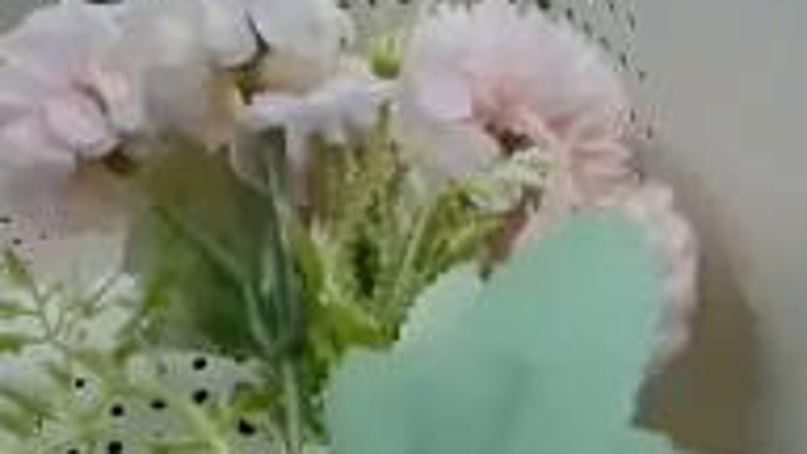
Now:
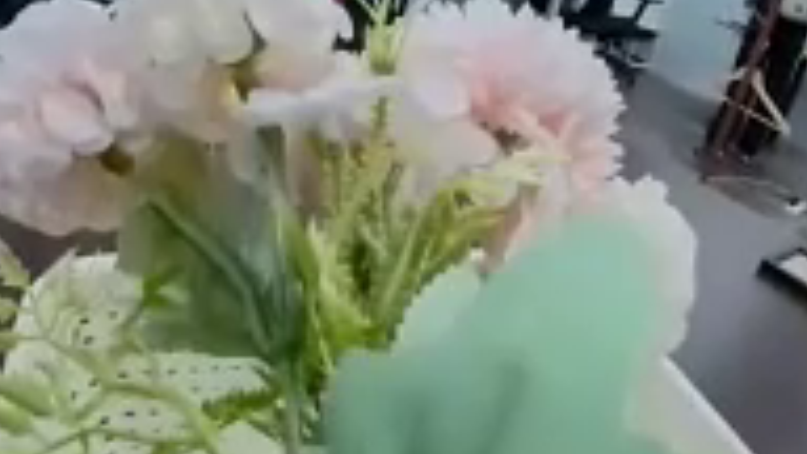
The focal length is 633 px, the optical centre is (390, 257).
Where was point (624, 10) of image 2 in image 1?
out of view
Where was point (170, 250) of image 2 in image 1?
moved
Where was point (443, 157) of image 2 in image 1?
moved
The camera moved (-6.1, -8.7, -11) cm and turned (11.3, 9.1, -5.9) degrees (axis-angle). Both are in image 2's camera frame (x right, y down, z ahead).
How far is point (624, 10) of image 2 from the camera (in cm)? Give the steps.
Match in image 1: out of view, so can't triangulate
Depth ≈ 483.8 cm
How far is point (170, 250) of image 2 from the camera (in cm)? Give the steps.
Match in image 1: it moved, so can't triangulate
Depth ≈ 11.4 cm
